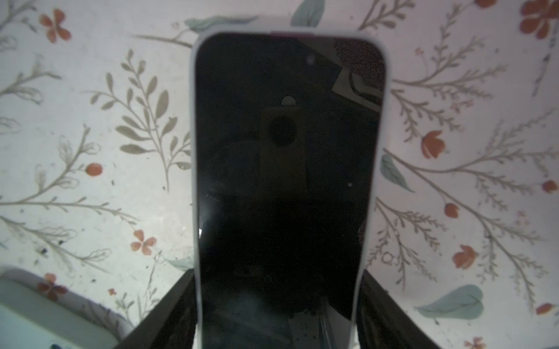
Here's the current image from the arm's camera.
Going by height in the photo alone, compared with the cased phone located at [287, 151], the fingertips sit lower.
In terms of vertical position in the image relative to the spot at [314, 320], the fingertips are further up.
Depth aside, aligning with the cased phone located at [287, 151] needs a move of 6 millimeters right and 56 millimeters up.
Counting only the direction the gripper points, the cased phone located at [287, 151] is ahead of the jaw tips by 18 millimeters.
